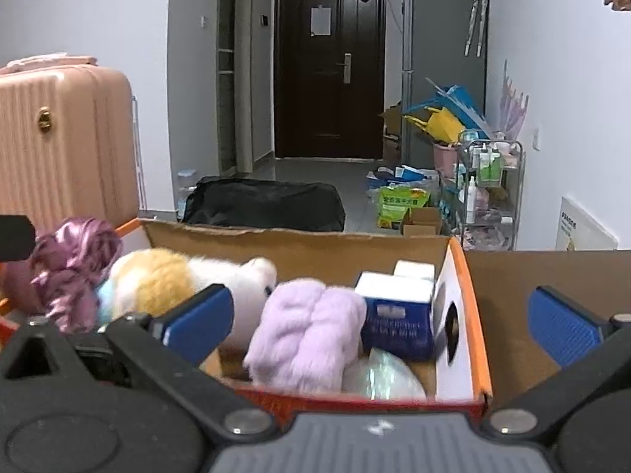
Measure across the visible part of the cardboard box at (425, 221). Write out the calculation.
Real size ≈ 19.2 cm
Endpoints: (401, 222), (441, 221)
Size in pixels = √((441 - 401)² + (222 - 221)²) = 40 px
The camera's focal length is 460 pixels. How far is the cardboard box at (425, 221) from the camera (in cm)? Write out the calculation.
Distance = focal length × real size / size in pixels = 460 × 19.2 / 40 = 220.8 cm
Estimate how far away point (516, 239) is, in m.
2.025
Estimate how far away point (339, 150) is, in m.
4.890
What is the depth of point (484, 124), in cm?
225.8
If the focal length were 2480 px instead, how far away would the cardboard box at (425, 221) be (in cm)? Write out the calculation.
Distance = focal length × real size / size in pixels = 2480 × 19.2 / 40 = 1190.4 cm
